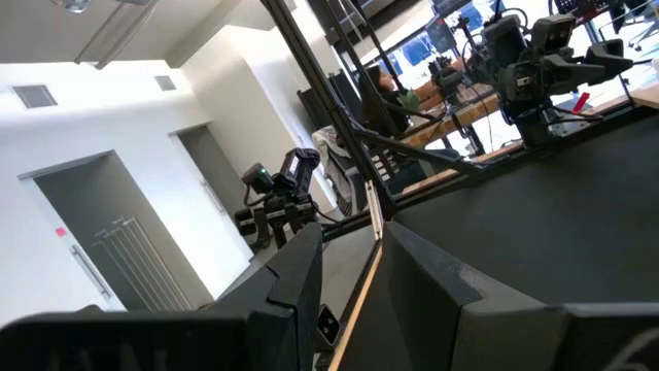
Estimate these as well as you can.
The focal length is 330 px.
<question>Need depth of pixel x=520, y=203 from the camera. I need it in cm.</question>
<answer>Estimated at 58 centimetres.</answer>
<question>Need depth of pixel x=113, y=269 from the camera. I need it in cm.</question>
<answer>Estimated at 323 centimetres.</answer>
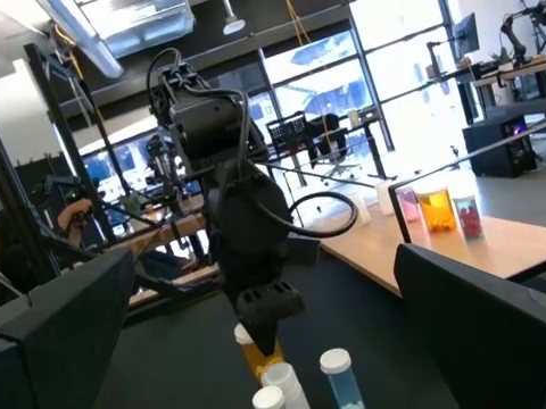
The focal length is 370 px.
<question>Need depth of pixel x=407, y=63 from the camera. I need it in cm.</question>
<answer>Estimated at 436 centimetres.</answer>
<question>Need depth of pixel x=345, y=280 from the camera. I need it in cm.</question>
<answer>Estimated at 64 centimetres.</answer>
